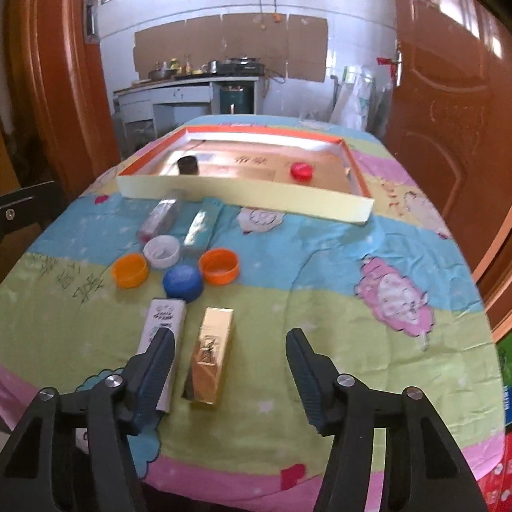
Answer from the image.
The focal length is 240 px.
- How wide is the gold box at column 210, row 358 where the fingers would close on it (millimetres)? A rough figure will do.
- 18 millimeters.
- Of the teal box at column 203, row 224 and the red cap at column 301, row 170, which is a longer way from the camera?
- The red cap.
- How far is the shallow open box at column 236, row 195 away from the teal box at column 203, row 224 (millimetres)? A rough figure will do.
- 54 millimeters.
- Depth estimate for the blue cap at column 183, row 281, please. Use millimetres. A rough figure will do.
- 172 millimeters.
